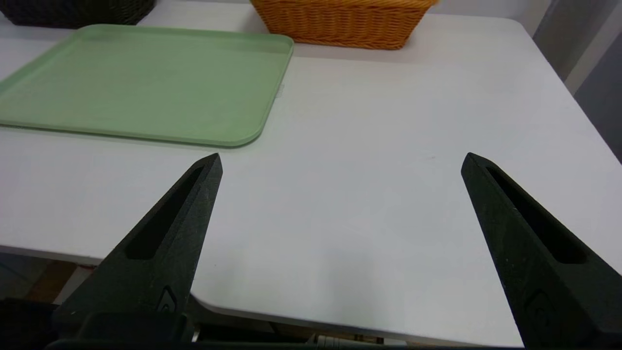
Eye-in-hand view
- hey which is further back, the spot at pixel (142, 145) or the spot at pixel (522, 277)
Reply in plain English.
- Measured from the camera, the farther of the spot at pixel (142, 145) and the spot at pixel (522, 277) is the spot at pixel (142, 145).
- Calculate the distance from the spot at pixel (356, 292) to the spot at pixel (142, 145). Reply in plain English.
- Going straight from the spot at pixel (356, 292) to the spot at pixel (142, 145) covers 28.7 centimeters.
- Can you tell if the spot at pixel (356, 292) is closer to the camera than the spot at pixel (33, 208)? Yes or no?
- Yes
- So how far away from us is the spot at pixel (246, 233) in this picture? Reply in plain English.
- The scene depth at the spot at pixel (246, 233) is 28.4 centimeters.
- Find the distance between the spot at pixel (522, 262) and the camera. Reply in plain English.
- The camera's distance to the spot at pixel (522, 262) comes out to 8.1 centimeters.
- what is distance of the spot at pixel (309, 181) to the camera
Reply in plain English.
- The depth of the spot at pixel (309, 181) is 32.6 centimeters.
